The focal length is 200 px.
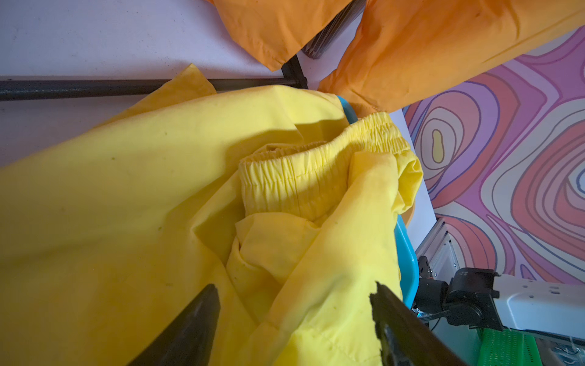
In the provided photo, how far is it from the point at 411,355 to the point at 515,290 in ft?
1.334

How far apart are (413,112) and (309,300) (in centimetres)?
71.0

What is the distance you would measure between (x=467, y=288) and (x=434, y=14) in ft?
1.296

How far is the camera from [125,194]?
0.112 meters

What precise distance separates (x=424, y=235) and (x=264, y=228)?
0.580 meters

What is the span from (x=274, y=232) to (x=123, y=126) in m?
0.098

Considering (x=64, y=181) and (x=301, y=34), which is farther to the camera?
(x=301, y=34)

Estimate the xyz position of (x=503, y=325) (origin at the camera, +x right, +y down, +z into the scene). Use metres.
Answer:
(0.338, 0.220, 0.329)

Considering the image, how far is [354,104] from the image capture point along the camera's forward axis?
0.912 feet

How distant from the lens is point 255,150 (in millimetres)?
155

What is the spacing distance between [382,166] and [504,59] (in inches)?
7.24

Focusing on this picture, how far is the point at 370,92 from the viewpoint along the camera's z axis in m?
0.263

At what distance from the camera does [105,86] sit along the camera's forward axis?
18.8 cm

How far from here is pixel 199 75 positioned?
0.740 feet

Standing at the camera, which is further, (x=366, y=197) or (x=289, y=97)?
(x=289, y=97)

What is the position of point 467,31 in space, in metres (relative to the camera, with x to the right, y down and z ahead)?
(0.164, -0.131, 0.192)

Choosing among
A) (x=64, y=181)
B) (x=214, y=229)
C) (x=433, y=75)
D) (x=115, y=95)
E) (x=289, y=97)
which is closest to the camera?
(x=64, y=181)

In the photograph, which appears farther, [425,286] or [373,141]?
[425,286]

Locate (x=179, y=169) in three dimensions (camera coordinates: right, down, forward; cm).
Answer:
(-7.0, -0.6, 12.6)

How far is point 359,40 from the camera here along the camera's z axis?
241 millimetres

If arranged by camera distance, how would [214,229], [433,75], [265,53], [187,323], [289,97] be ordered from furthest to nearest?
[265,53] > [433,75] > [289,97] > [214,229] > [187,323]

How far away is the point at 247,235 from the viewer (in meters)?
0.128

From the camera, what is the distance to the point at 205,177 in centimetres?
13.6
